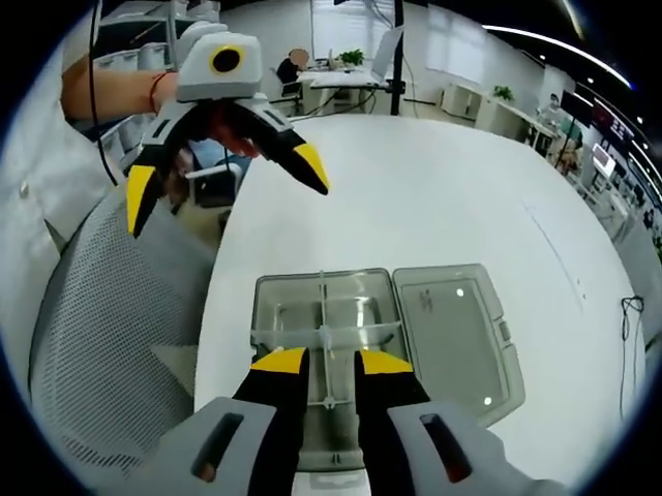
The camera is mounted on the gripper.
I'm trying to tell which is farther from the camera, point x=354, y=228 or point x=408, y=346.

point x=354, y=228

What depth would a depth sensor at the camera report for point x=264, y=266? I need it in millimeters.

247 millimetres

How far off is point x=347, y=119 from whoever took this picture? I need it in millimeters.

573 millimetres

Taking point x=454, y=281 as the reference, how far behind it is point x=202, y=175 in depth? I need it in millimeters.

551 millimetres

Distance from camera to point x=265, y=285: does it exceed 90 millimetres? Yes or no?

yes

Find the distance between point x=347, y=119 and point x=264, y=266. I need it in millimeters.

547 millimetres

